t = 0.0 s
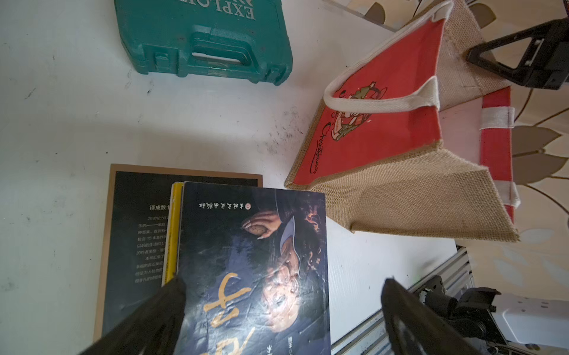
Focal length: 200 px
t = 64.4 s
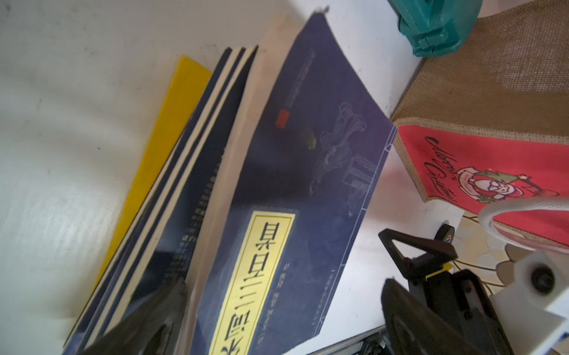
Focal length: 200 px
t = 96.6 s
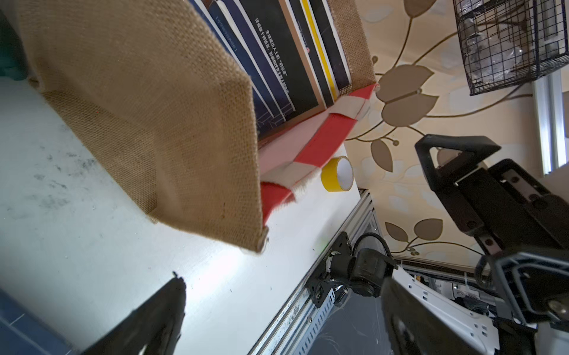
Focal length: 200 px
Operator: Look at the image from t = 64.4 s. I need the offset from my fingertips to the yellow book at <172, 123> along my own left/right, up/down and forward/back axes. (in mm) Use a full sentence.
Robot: The move that takes the tool tip to the yellow book at <172, 123>, in its own frame, is 74 millimeters left, 58 millimeters up and 72 millimeters forward.
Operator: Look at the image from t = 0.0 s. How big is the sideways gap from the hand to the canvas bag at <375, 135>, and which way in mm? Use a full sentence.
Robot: The lateral shift required before the jaws line up with the canvas bag at <375, 135> is 105 millimeters right.
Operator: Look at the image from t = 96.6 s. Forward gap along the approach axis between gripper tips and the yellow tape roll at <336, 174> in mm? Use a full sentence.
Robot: Along the gripper's pointing direction, the yellow tape roll at <336, 174> lies ahead of the fingertips by 389 millimeters.
